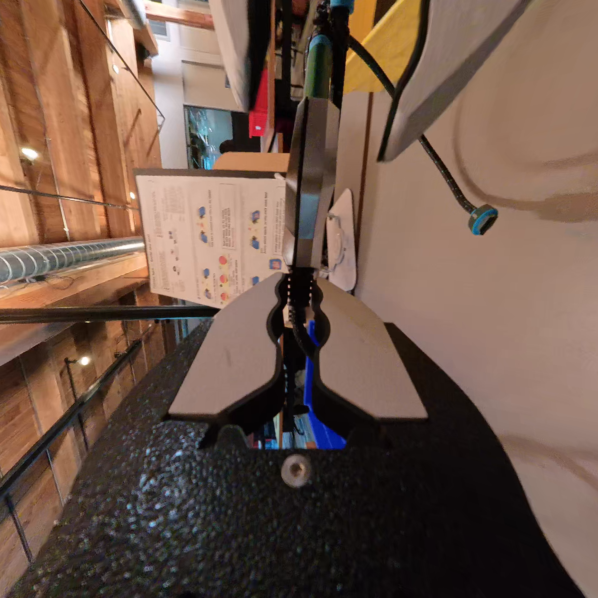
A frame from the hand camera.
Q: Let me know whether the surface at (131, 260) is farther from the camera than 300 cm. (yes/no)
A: Yes.
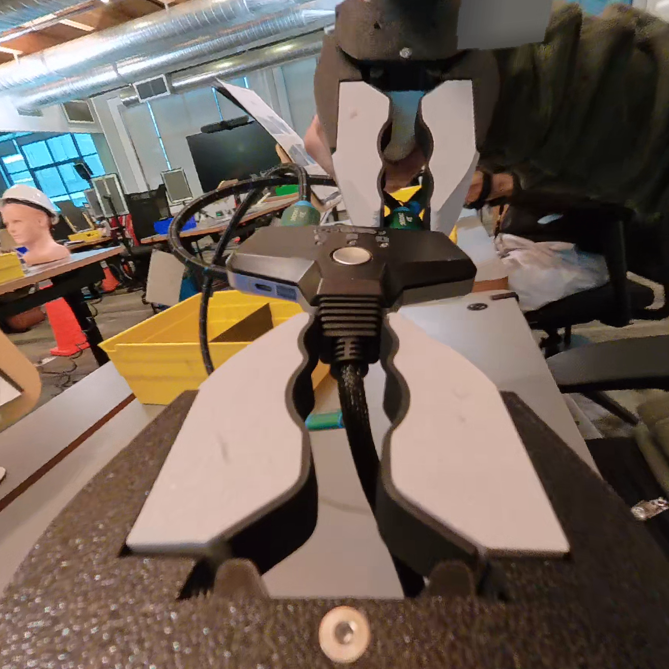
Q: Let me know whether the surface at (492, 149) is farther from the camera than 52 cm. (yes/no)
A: No.
